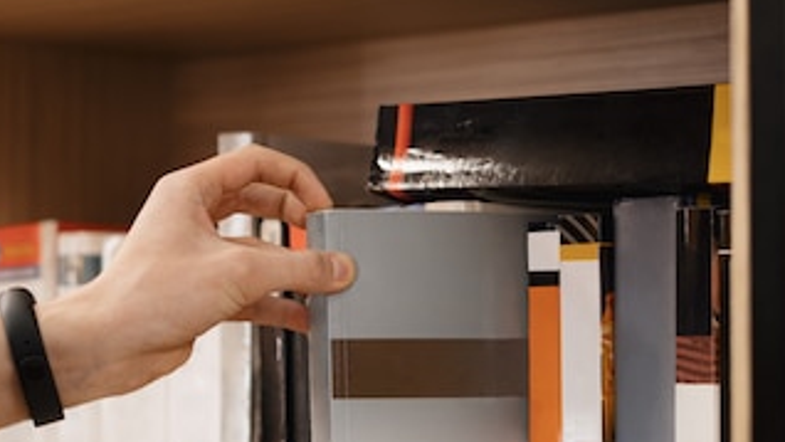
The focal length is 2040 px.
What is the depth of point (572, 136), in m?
1.21
